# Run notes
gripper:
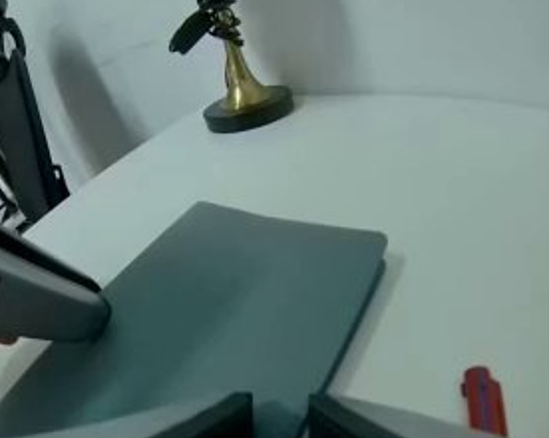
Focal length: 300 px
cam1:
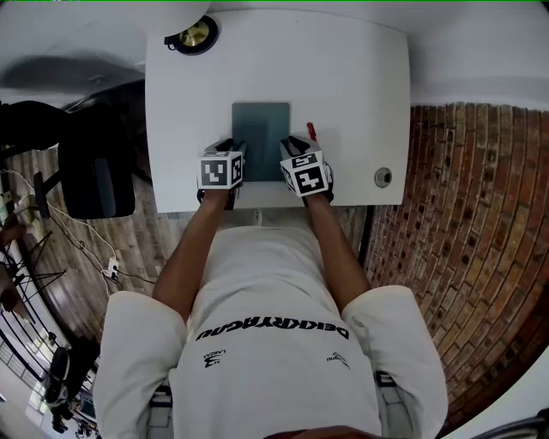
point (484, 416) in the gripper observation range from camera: 8.9 cm.
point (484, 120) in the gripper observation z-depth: 28.5 cm.
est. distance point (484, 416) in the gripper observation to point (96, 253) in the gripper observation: 29.4 cm.
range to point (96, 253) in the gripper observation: 24.8 cm.
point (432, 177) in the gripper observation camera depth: 22.4 cm.
